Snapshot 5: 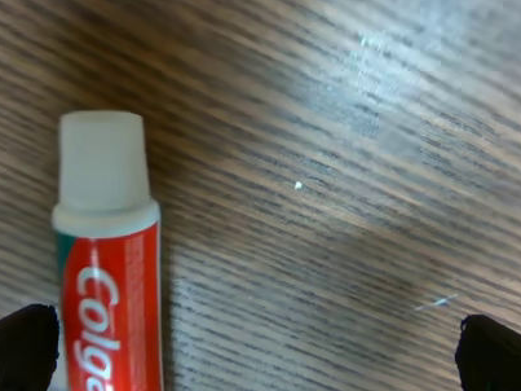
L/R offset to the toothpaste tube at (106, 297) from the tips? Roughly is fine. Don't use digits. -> left three centimetres
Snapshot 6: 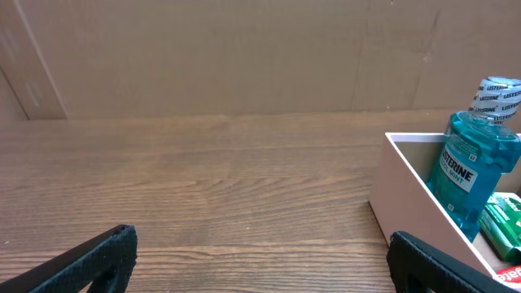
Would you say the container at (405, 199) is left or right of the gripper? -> right
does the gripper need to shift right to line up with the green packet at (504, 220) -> yes
